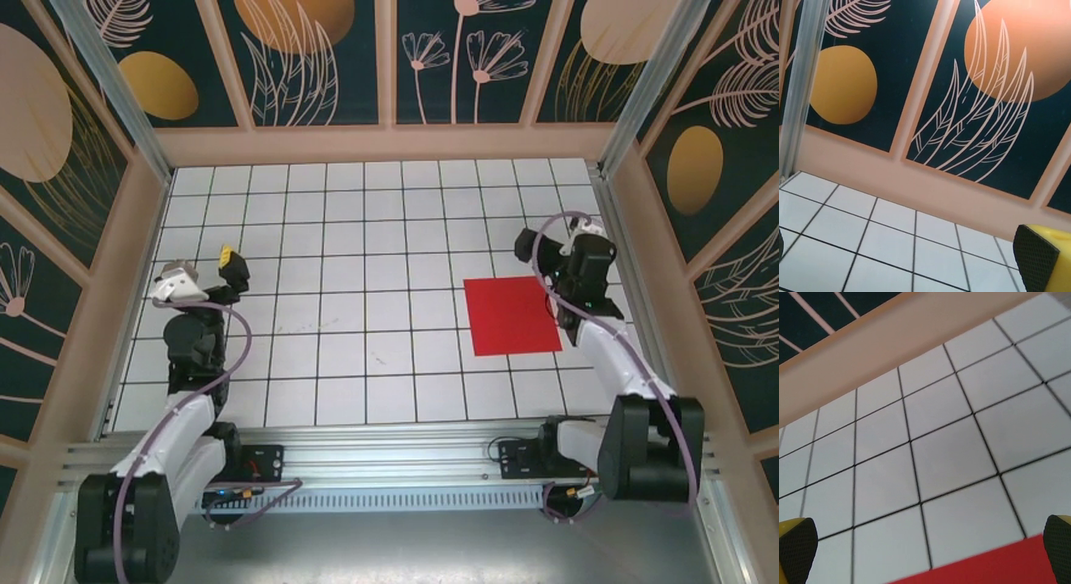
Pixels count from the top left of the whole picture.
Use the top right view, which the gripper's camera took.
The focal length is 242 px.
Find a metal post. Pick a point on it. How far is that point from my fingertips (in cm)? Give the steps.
Where the fingertips would meet: pixel (898, 235), depth ≈ 9.4 cm
Metal post: pixel (801, 91), depth ≈ 53.7 cm
Forward = object depth - fingertip depth = 53.7 - 9.4 = 44.3 cm
Right of the fingertips ≈ -20.9 cm
Down from the fingertips ≈ -15.9 cm
Distance = sqrt(forward^2 + right^2 + down^2) = sqrt(44.3^2 + (-20.9)^2 + (-15.9)^2) = 51.5 cm
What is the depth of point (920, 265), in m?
0.418
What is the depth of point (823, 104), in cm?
56.4
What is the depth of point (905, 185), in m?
0.591
